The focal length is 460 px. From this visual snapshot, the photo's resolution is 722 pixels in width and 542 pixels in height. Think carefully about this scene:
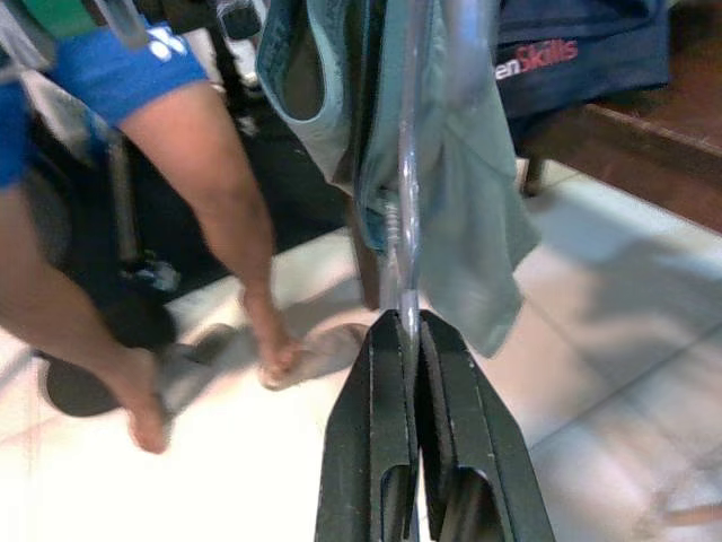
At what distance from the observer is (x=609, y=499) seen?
2.447 ft

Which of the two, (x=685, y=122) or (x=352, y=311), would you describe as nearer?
(x=685, y=122)

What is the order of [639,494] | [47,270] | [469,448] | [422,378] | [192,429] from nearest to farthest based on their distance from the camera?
[469,448]
[422,378]
[47,270]
[639,494]
[192,429]

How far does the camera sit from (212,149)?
0.607m

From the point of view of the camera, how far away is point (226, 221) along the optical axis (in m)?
0.660

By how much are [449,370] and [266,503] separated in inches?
33.57

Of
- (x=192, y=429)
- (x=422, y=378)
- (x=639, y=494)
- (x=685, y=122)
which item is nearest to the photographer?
(x=422, y=378)

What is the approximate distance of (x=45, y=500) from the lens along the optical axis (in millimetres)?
864

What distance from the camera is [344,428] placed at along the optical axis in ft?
0.237

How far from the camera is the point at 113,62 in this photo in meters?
0.504

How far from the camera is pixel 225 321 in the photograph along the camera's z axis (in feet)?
3.627

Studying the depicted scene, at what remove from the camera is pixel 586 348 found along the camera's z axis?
0.926m

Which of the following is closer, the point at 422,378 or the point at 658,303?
the point at 422,378

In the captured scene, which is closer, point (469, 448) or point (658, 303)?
point (469, 448)

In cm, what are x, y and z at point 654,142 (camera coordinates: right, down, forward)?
(22.5, -9.4, 34.9)

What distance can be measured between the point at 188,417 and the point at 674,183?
3.035 feet

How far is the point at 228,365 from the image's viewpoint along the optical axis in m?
1.017

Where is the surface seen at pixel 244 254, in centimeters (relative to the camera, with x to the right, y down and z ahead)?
(-18.2, -1.7, 71.2)

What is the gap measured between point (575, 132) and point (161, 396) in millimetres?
893

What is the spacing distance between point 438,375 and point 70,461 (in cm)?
109.1

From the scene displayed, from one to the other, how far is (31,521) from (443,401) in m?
1.082

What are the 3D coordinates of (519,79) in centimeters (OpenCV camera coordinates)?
(12.9, -15.2, 37.2)
